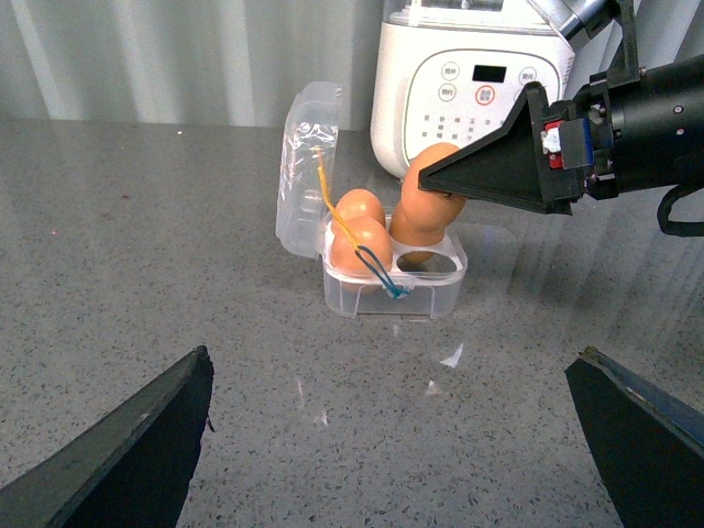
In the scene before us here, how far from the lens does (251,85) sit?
686mm

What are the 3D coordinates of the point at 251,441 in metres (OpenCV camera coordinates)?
(-0.051, 0.086, 0.221)

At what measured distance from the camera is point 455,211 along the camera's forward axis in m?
0.292

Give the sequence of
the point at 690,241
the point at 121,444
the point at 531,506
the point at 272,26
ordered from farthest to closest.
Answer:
the point at 272,26, the point at 690,241, the point at 531,506, the point at 121,444

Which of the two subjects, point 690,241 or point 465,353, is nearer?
point 465,353

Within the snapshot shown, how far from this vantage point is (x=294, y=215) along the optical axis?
27.2 cm

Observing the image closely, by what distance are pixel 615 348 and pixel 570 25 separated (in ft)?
0.675

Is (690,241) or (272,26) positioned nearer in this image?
(690,241)

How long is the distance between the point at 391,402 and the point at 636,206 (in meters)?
0.432

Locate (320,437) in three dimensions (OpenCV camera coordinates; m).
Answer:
(-0.016, 0.086, 0.226)

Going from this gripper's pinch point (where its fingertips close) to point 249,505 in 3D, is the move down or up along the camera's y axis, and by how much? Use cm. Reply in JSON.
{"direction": "down", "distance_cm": 8.3}

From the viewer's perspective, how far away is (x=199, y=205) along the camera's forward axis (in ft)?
1.485

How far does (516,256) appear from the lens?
39.4 cm

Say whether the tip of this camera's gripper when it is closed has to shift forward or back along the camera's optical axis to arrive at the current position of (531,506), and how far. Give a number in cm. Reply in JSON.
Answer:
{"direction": "forward", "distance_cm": 9.8}

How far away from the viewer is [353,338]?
0.949 feet

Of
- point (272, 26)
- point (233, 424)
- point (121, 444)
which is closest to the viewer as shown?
point (121, 444)

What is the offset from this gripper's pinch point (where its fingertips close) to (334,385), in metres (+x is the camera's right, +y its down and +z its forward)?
(-0.018, 0.045, 0.153)

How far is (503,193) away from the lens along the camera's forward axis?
0.773ft

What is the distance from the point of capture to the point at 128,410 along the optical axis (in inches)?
3.02

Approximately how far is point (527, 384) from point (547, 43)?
1.078 feet

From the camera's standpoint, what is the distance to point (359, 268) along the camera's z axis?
28.9cm

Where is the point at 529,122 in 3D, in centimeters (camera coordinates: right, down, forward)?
(8.9, -7.4, 21.8)

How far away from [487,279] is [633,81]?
0.187 meters

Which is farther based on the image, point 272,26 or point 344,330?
point 272,26

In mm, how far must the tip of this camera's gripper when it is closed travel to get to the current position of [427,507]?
131

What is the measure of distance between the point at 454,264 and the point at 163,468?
10.13 inches

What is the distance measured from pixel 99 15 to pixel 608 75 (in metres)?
0.697
